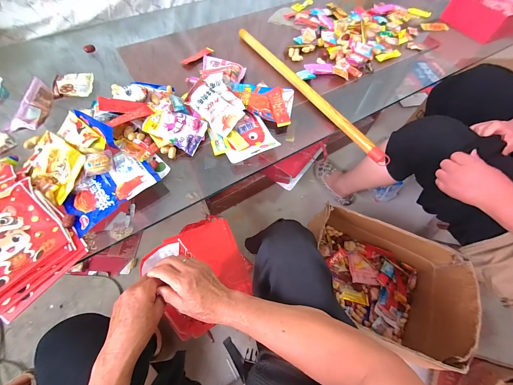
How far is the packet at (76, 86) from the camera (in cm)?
57.9
